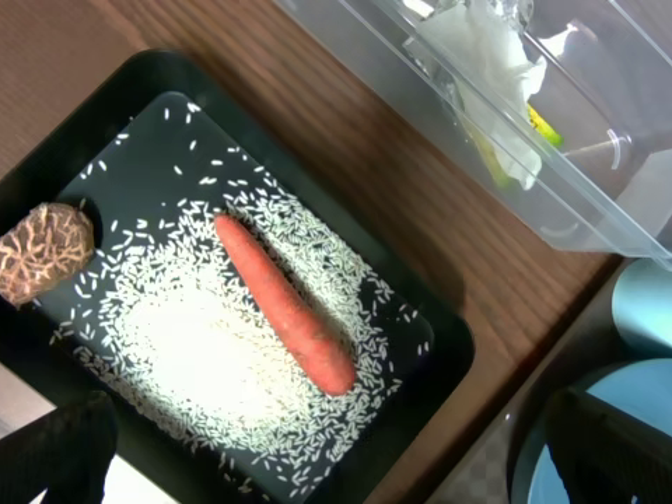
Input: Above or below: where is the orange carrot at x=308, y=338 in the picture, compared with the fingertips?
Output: The orange carrot at x=308, y=338 appears above the fingertips in the picture.
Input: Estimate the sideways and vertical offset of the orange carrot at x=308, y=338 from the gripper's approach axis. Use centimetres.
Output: Move 1.4 cm to the left and 9.6 cm down.
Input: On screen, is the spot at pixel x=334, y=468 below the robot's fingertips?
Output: Yes.
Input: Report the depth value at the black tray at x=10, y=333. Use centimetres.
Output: 26.2 cm, roughly.
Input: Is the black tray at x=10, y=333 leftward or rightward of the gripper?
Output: For the black tray at x=10, y=333, it's left.
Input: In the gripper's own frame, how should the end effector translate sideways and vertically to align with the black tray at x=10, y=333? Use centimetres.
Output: The alignment correction needed for the black tray at x=10, y=333 in gripper coordinates is 18.7 cm to the left and 8.6 cm down.
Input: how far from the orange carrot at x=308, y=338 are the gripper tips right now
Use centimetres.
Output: 18.4 cm in a straight line.
